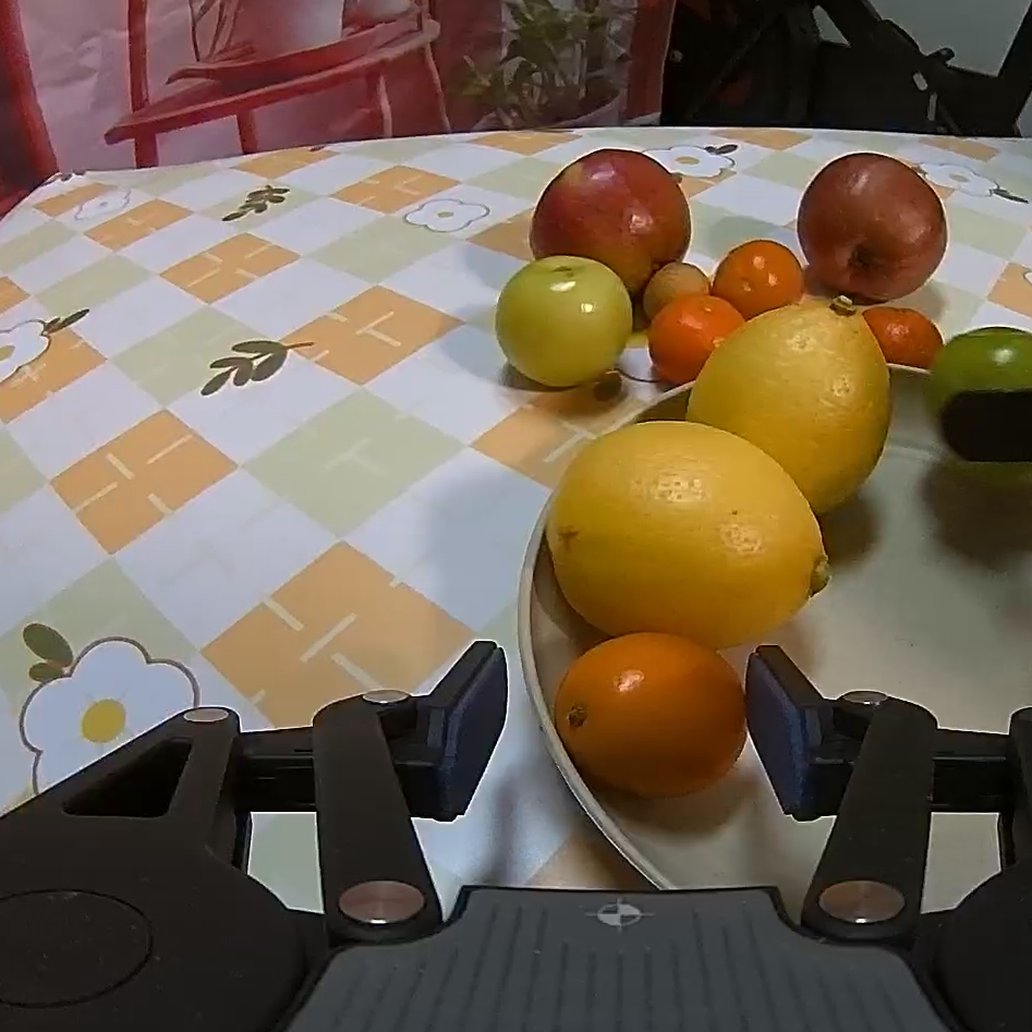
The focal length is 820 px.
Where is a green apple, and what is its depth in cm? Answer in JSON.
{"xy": [561, 320], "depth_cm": 26.1}
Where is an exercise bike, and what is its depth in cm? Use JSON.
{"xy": [749, 55], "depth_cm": 123.9}
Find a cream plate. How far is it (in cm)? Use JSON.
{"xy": [973, 606], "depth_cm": 21.4}
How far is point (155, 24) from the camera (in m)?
0.612
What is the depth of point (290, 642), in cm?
19.9
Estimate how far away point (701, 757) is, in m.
0.150
